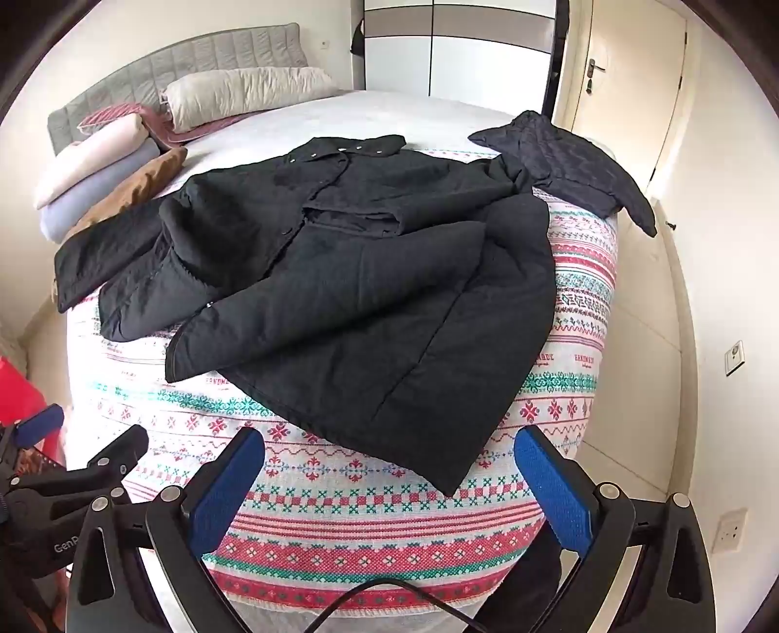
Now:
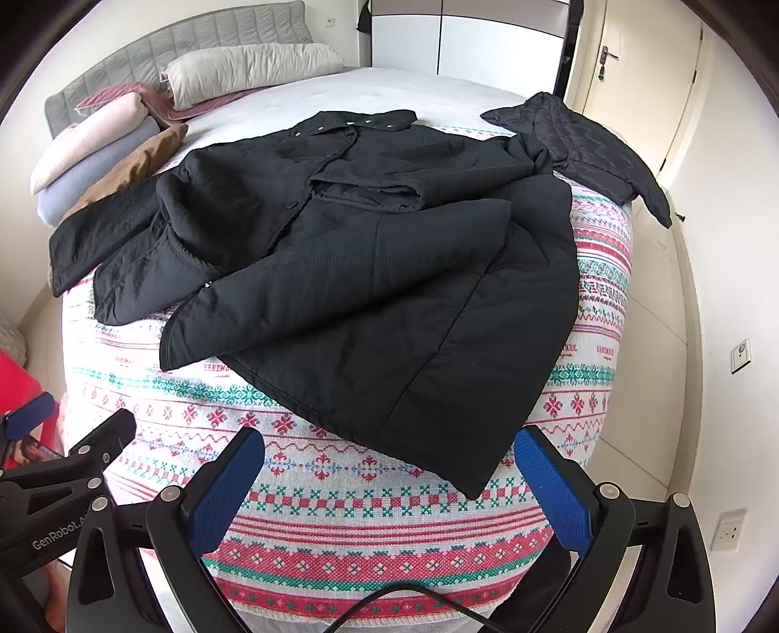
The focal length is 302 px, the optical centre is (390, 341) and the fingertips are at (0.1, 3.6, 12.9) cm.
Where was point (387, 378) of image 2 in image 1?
[371, 387]
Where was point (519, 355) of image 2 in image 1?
[494, 364]
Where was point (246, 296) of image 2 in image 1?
[245, 315]
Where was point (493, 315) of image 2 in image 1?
[470, 328]
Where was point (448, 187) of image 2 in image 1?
[428, 211]
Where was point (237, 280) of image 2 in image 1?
[236, 301]
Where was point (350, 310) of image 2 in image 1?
[337, 326]
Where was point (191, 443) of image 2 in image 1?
[193, 449]
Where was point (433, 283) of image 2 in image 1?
[413, 300]
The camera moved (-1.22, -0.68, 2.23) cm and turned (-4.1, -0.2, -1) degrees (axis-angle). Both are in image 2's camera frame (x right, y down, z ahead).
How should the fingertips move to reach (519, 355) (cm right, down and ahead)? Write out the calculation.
In image 1: (494, 364)
Lens distortion: too large to triangulate
Depth: about 20.9 cm
Right of the camera: about 9.5 cm
Down from the camera: about 1.0 cm
Offset = (right, down, depth) - fingertips = (9.5, 1.0, 20.9) - (0.1, 3.6, 12.9) = (9.4, -2.6, 8.0) cm
Between the fingers? no
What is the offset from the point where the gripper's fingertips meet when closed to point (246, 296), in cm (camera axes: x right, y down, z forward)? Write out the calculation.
In image 1: (245, 315)
Lens distortion: small
Without the rotation = (245, 315) rotated by (4.1, 0.2, 1) degrees = (246, 291)
Disparity in y = 291 - 296 = -5 px, too small to triangulate
Depth: about 20.8 cm
Right of the camera: about -10.9 cm
Down from the camera: about -3.4 cm
Offset = (right, down, depth) - fingertips = (-10.9, -3.4, 20.8) - (0.1, 3.6, 12.9) = (-11.0, -7.0, 7.9) cm
Between the fingers? no
